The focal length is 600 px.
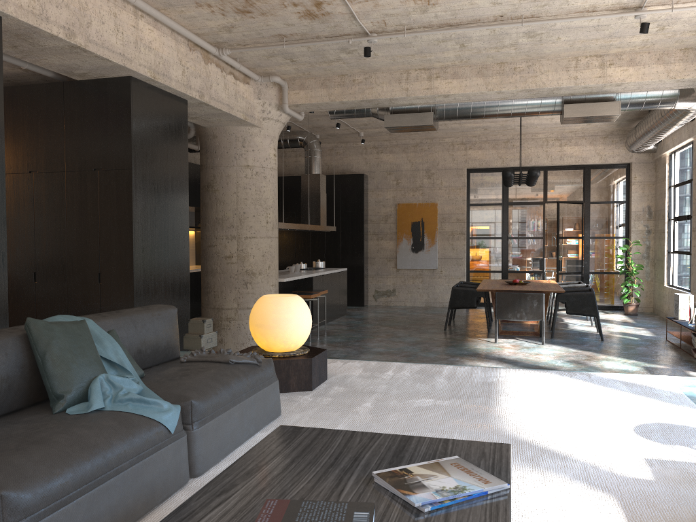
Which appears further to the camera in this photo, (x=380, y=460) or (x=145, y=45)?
(x=145, y=45)

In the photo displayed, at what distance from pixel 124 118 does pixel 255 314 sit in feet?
8.23

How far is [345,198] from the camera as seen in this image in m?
13.7

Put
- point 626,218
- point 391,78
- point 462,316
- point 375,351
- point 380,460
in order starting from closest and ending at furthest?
1. point 380,460
2. point 391,78
3. point 375,351
4. point 462,316
5. point 626,218

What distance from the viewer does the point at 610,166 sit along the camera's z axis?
12.8m

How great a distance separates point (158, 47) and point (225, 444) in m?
4.20

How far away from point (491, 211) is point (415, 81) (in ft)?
21.4

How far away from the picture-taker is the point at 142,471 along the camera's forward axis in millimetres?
2289

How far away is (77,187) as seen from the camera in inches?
224

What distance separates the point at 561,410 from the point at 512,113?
5.34m

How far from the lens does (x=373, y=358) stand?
7.72 meters

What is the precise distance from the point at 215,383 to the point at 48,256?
12.0 feet

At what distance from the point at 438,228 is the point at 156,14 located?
360 inches

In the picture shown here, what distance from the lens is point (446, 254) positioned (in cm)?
1359

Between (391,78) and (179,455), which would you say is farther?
(391,78)

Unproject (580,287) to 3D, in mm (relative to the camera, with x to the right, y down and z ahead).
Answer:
(4028, 454, 10461)

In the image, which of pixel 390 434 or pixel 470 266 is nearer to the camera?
pixel 390 434

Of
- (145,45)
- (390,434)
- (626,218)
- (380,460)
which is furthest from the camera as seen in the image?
(626,218)

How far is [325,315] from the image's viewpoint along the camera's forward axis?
992cm

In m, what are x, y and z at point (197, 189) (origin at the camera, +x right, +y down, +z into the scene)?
(-2.97, -1.40, 11.88)

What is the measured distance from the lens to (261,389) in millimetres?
3360

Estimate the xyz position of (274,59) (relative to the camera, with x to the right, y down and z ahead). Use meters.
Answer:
(-0.87, -2.39, 7.14)

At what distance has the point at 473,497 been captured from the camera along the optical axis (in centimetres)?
172
